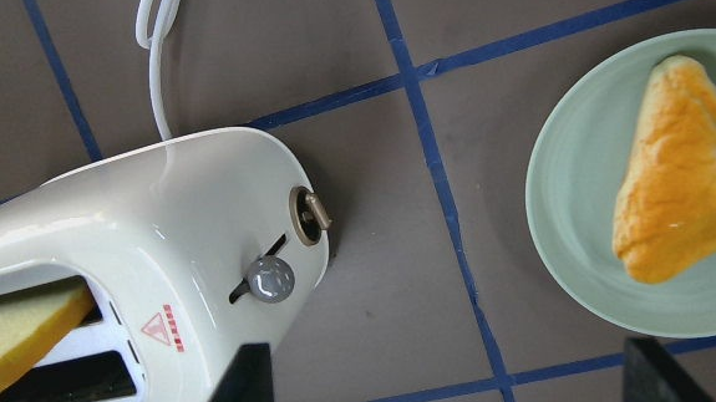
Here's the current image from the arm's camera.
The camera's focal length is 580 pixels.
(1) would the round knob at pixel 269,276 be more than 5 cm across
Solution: no
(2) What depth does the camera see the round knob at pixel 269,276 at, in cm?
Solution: Depth: 28.2 cm.
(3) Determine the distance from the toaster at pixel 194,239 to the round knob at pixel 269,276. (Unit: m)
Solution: It's about 0.040 m.
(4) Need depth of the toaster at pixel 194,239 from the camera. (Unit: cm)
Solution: The toaster at pixel 194,239 sits about 27.4 cm away.
